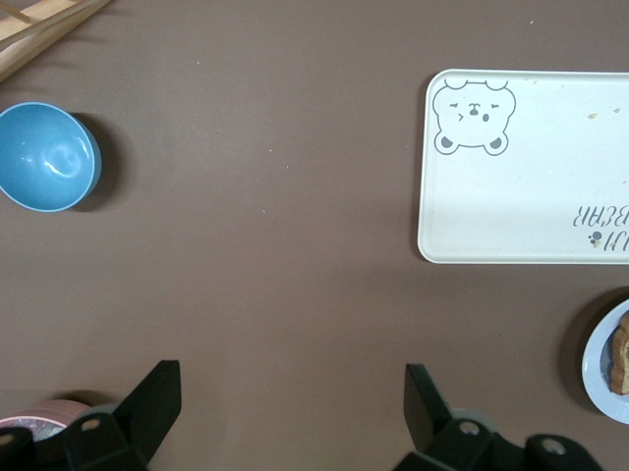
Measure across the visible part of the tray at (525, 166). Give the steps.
True span ≈ 26.7 cm
Edge pixels: (523, 262), (524, 71)
Span in the image = √((524 − 523)² + (262 − 71)²) = 191 px
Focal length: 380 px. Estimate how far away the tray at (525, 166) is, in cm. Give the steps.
Depth = focal length × true span ÷ span in the image = 380 × 26.7 ÷ 191 = 53.1 cm
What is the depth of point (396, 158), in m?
0.53
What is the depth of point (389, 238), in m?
0.55
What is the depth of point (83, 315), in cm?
56.5
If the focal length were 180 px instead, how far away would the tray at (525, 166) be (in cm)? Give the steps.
Depth = focal length × true span ÷ span in the image = 180 × 26.7 ÷ 191 = 25.2 cm
